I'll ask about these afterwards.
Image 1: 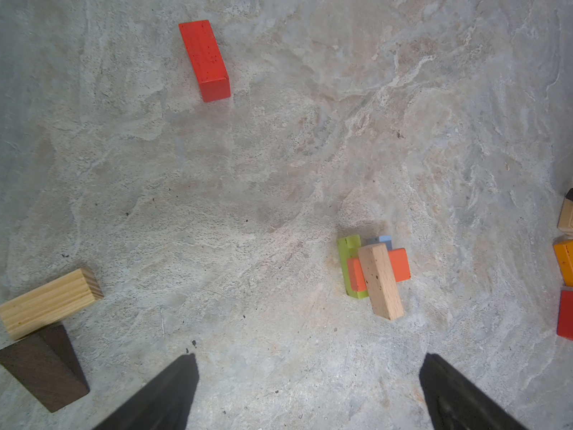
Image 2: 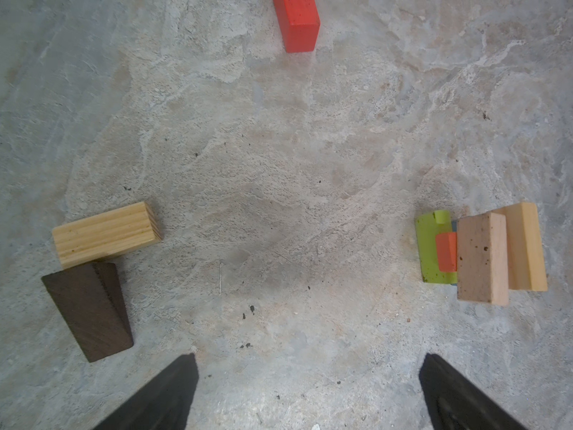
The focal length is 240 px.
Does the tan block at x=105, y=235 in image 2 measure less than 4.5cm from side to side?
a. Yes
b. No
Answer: a. Yes
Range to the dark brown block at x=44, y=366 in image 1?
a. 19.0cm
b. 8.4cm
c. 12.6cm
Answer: a. 19.0cm
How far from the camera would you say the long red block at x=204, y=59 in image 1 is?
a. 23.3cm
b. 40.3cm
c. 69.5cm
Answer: a. 23.3cm
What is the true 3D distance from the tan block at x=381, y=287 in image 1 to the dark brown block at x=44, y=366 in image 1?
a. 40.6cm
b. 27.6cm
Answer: b. 27.6cm
